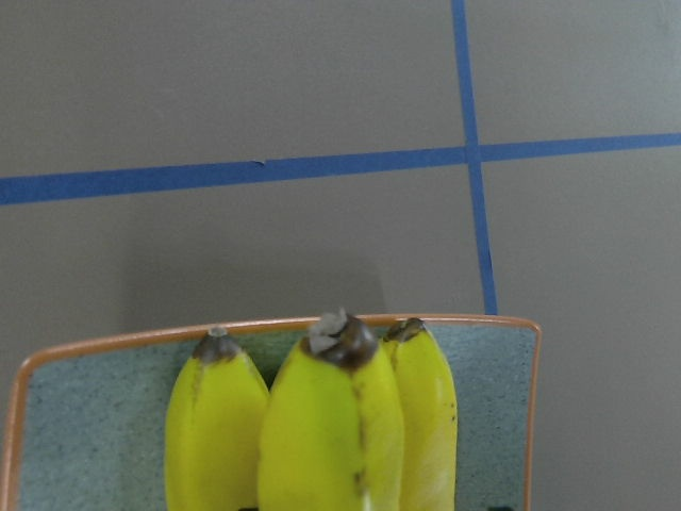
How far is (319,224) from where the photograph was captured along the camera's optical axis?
9.75 inches

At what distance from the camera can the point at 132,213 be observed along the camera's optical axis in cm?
20.6

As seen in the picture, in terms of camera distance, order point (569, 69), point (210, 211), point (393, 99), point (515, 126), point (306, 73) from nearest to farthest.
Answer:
point (210, 211), point (306, 73), point (393, 99), point (515, 126), point (569, 69)

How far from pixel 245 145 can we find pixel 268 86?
3.1 cm

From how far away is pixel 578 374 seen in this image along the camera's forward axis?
13.75 inches

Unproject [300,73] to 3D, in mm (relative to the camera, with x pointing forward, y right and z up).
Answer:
(241, -19, 90)

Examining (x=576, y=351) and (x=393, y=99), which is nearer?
(x=393, y=99)

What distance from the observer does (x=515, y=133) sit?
0.313 m

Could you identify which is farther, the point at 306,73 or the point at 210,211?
the point at 306,73

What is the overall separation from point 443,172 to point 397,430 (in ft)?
0.629

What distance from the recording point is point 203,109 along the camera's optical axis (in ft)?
0.718

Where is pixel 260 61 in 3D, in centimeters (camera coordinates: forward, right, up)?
(23.1, -3.8, 9.2)

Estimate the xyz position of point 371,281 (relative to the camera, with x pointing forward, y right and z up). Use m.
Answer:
(0.263, 0.017, -0.013)

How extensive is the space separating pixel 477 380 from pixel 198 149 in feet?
0.536

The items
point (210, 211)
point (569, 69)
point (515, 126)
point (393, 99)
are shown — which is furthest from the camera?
point (569, 69)

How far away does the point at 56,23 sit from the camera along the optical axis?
19.1 cm

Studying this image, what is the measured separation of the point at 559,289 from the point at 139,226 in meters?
0.269

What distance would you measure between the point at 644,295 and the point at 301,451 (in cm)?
36.5

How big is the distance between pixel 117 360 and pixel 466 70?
24.7cm

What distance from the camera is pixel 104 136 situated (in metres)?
0.200

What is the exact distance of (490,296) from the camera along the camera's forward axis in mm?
305

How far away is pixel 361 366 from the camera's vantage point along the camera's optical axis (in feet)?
0.393

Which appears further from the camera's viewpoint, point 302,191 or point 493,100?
point 493,100
